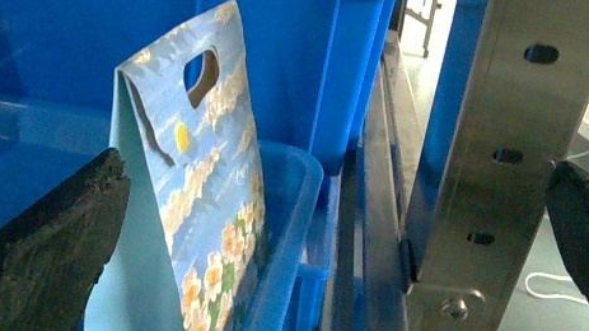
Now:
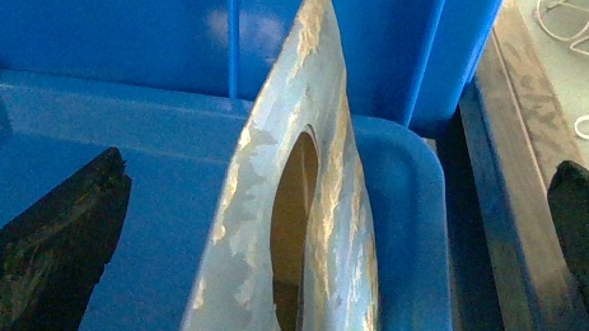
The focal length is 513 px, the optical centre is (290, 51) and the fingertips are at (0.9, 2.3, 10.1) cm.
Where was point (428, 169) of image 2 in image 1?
[312, 169]
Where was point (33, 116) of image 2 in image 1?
[37, 130]
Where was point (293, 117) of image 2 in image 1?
[204, 38]
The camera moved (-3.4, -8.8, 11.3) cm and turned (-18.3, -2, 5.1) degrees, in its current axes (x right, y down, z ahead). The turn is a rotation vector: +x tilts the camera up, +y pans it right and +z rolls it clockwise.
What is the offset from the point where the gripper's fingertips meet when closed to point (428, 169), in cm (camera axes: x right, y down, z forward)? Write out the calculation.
Match in image 1: (312, 169)
Lens distortion: small
Corrected for the turn = (312, 169) rotated by (18.3, 2, -5.1) degrees = (332, 0)
Parallax in y = 0 − 169 = -169 px
Pixels from centre = 0 − 51 = -51 px
Depth = (focal length × move down − pixels from centre × move ahead) / parallax = (513 × (-8.8) − (-51) × 11.3) / (-169) = (-4514.4 − (-576.3)) / (-169) = -3938.1 / (-169) = 23.3 cm
Right of the camera = (x − centre x) × depth / focal length = (428 − 290) × 23.3 / 513 = 6.3 cm
Down from the camera = (y − centre y) × depth / focal length = (169 − 51) × 23.3 / 513 = 5.4 cm
Offset = (right, down, depth) − fingertips = (6.3, 5.4, 23.3) − (0.9, 2.3, 10.1) = (5.4, 3.1, 13.2) cm
Between the fingers? no
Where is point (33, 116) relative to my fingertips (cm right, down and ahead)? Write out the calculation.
Match in image 1: (37, 130)
Lens distortion: small
Corrected for the turn = (37, 130) rotated by (18.3, 2, -5.1) degrees = (61, -14)
Parallax in y = -14 − 116 = -130 px
Pixels from centre = -14 − 51 = -65 px
Depth = (focal length × move down − pixels from centre × move ahead) / parallax = (513 × (-8.8) − (-65) × 11.3) / (-130) = (-4514.4 − (-734.5)) / (-130) = -3779.9 / (-130) = 29.1 cm
Right of the camera = (x − centre x) × depth / focal length = (33 − 290) × 29.1 / 513 = -14.6 cm
Down from the camera = (y − centre y) × depth / focal length = (116 − 51) × 29.1 / 513 = 3.7 cm
Offset = (right, down, depth) − fingertips = (-14.6, 3.7, 29.1) − (0.9, 2.3, 10.1) = (-15.5, 1.4, 19.0) cm
Between the fingers? no
